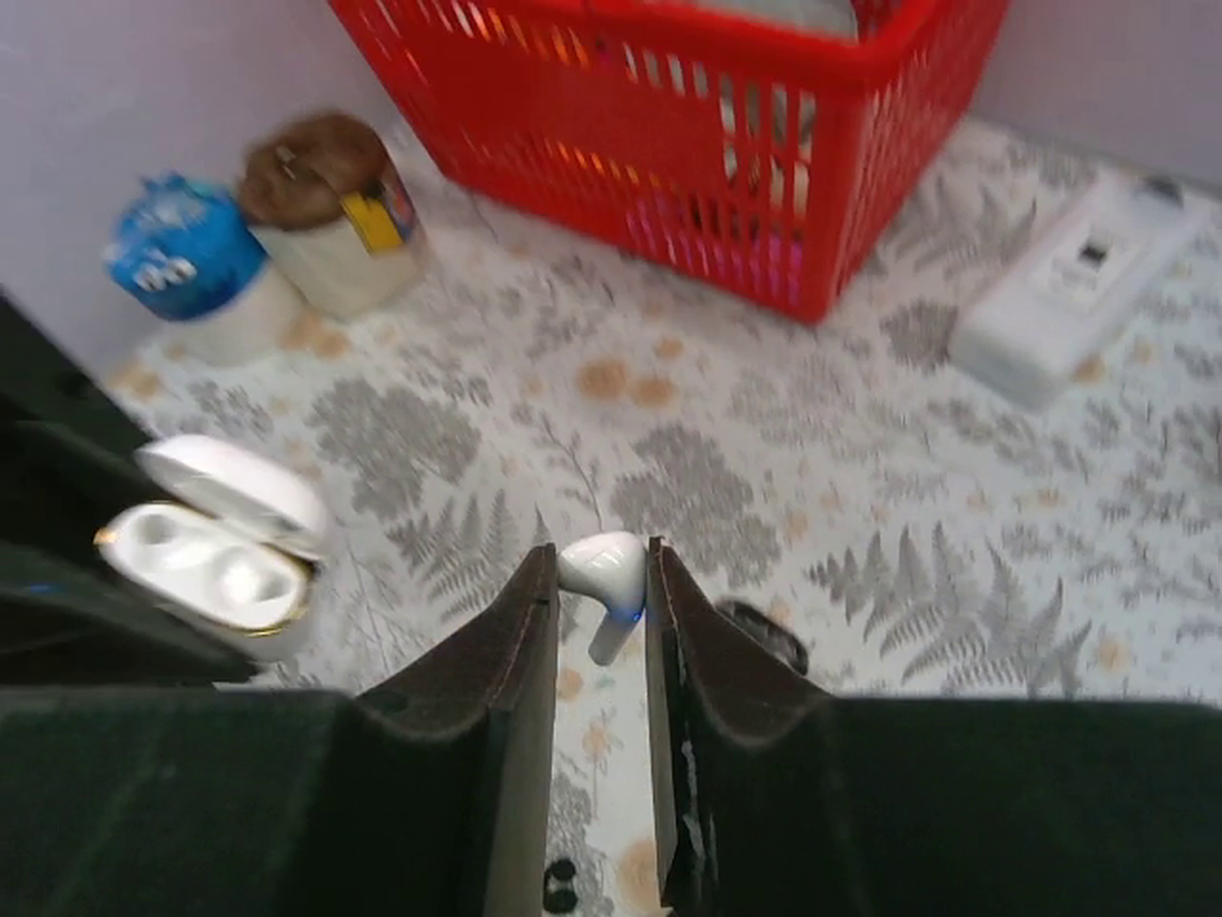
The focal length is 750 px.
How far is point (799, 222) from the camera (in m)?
0.445
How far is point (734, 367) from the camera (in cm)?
54.1
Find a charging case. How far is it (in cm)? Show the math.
Pixel: (226, 558)
Opposite edges: (185, 620), (265, 459)
Apparent size = sqrt((265 - 185)^2 + (620 - 459)^2) = 180 px
True size ≈ 4.4 cm
Depth = focal length * true size / apparent size = 750 * 4.4 / 180 = 18.3 cm
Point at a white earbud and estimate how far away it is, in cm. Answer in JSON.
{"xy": [600, 564], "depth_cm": 14.3}
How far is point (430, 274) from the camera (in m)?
0.643
